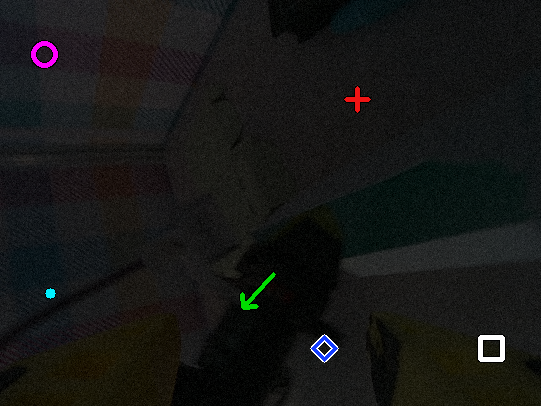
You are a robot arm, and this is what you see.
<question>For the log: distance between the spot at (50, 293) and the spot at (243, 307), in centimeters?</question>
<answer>61.2</answer>
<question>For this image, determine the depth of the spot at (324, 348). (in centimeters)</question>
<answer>42.6</answer>
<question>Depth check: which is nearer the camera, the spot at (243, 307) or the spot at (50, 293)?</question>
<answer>spot at (243, 307)</answer>
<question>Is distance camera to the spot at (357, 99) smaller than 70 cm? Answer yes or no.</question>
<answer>Yes.</answer>
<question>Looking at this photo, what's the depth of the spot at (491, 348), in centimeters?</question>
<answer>6.9</answer>
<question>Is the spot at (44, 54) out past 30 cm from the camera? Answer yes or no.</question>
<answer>Yes.</answer>
